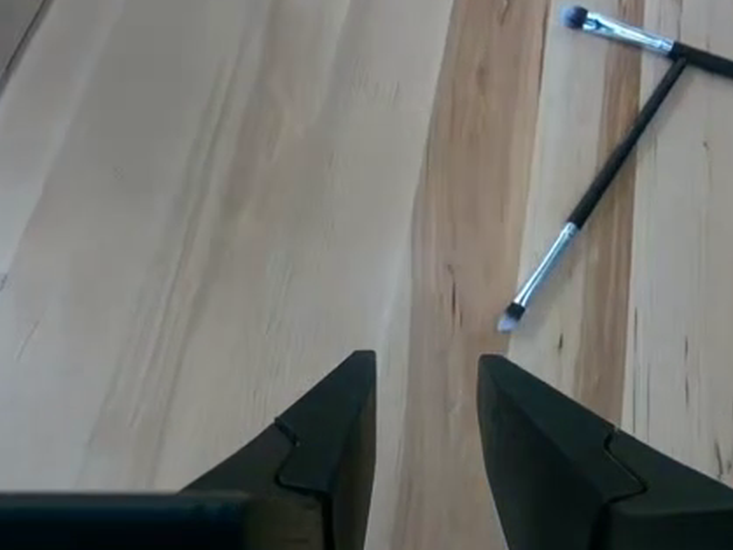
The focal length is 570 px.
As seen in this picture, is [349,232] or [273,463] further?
[349,232]

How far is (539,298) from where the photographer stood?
0.21 metres

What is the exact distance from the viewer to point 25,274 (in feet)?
0.65

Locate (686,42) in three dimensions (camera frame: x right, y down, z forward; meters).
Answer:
(0.147, -0.106, 0.256)

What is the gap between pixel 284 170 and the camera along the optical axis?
0.22 metres

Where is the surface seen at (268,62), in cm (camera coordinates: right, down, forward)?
(-4.0, -8.7, 23.5)

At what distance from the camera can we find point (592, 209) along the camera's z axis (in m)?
0.22

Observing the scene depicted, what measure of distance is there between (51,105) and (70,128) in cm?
1.3

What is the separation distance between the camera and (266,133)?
22.4 cm

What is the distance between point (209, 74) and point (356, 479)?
19.9 centimetres

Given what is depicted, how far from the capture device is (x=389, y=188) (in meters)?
0.22

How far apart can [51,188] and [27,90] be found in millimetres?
44

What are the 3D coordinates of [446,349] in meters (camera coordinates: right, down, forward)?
(0.029, 0.026, 0.201)

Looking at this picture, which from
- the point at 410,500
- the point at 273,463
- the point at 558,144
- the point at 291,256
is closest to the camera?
the point at 273,463

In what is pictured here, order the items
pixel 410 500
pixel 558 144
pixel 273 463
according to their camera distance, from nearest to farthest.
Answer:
pixel 273 463, pixel 410 500, pixel 558 144

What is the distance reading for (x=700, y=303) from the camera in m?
0.21

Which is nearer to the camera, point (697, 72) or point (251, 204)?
point (251, 204)

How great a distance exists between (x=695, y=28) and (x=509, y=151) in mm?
118

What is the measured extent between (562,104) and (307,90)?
10.7 centimetres

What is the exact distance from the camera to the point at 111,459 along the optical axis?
7.10 inches

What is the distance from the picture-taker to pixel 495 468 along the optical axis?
93 millimetres

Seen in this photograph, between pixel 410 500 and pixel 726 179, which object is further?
pixel 726 179

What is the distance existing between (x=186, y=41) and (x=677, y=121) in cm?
21.0
